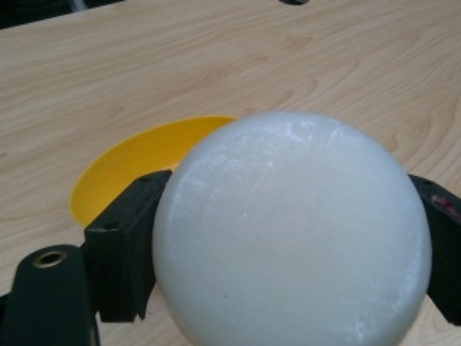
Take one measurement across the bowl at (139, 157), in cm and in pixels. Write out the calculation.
Actual size ≈ 10.0 cm
Opposite edges: (69, 206), (208, 115)
Apparent size = √((208 − 69)² + (206 − 115)²) = 166 px
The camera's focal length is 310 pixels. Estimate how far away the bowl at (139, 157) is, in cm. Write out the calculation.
Depth = focal length × actual size / apparent size = 310 × 10.0 / 166 = 18.7 cm
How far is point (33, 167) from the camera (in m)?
0.24
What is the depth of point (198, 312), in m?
0.07
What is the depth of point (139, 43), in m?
0.34
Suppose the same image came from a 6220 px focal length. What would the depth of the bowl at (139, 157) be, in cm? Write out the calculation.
Depth = focal length × actual size / apparent size = 6220 × 10.0 / 166 = 374.7 cm
